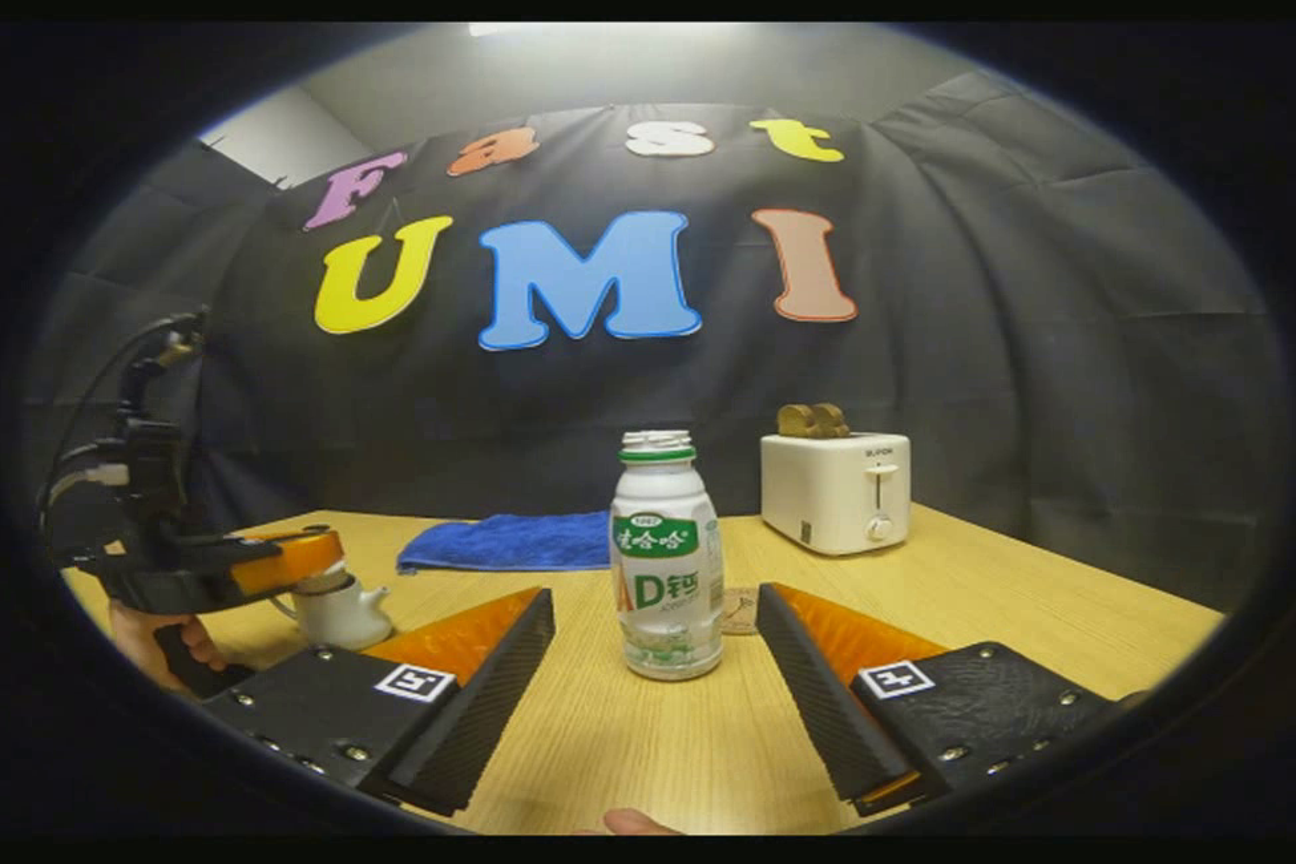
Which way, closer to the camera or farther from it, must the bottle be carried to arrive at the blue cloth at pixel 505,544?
farther
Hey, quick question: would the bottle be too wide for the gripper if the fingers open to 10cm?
No
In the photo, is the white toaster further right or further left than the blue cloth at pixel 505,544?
right
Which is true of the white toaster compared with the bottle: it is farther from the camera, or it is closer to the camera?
farther
